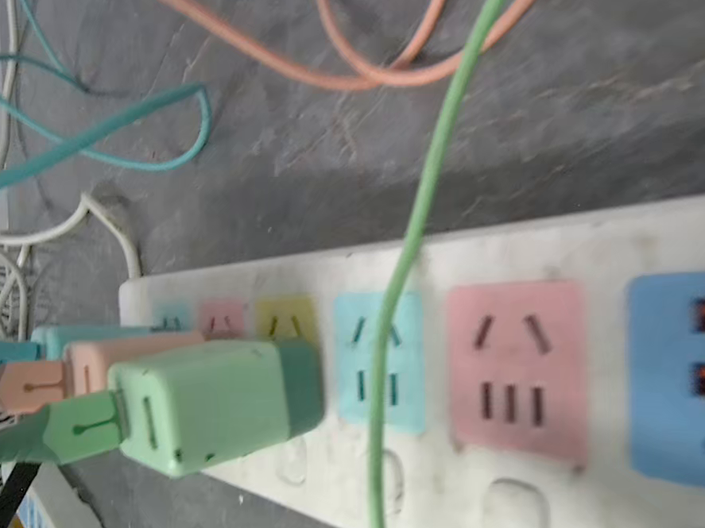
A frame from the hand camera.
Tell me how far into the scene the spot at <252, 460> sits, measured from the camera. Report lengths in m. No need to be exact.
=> I'd say 0.19 m.
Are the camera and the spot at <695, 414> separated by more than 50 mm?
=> yes
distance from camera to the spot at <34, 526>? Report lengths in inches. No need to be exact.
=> Around 17 in.
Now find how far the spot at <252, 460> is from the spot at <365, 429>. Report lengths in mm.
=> Looks like 62 mm.
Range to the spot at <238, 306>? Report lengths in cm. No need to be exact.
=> 19 cm.
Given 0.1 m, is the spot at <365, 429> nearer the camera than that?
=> no
